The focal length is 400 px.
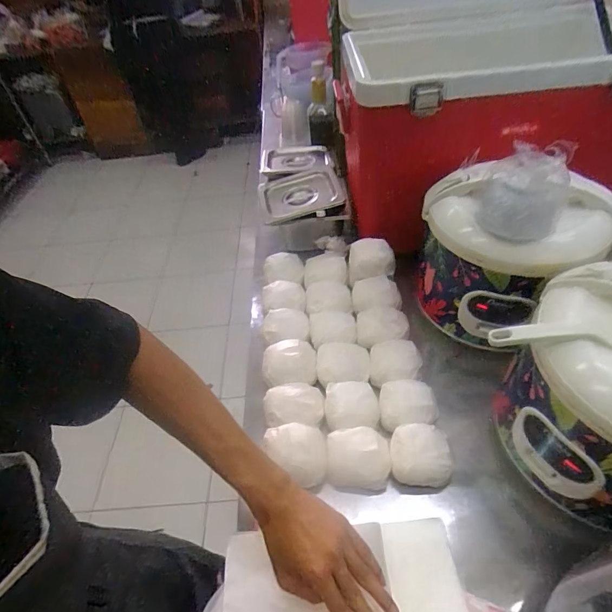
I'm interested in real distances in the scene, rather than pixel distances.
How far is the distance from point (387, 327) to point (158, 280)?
173.0 centimetres

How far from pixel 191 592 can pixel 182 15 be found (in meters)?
2.837

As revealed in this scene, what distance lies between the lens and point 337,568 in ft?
1.266

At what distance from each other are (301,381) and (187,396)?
238 mm

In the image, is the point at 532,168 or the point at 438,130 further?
the point at 438,130

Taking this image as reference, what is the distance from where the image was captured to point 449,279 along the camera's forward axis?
0.606 metres

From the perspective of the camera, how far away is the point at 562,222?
54.4 centimetres

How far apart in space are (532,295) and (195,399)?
1.502 feet

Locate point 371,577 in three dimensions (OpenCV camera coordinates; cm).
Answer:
(6.5, 27.0, 40.0)

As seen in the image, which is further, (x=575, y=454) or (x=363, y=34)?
(x=363, y=34)

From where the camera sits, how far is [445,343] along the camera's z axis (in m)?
0.693

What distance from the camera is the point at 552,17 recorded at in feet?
2.527

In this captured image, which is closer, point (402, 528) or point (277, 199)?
point (402, 528)

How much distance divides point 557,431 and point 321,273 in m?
0.465

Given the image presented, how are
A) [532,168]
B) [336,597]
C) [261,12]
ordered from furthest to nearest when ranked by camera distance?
[261,12] > [532,168] > [336,597]

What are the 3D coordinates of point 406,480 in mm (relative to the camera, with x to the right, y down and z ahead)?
(131, 229, 526)

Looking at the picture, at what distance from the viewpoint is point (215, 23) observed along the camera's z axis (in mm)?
2215

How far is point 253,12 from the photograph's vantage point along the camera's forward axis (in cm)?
207.6

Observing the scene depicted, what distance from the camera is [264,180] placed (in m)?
0.900

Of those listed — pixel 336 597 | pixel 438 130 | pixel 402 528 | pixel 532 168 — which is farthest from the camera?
pixel 438 130

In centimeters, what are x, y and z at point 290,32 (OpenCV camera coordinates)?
(-7.0, -120.4, 176.9)

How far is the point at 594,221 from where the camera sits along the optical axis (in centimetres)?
54.7

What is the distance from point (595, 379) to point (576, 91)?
45.2cm
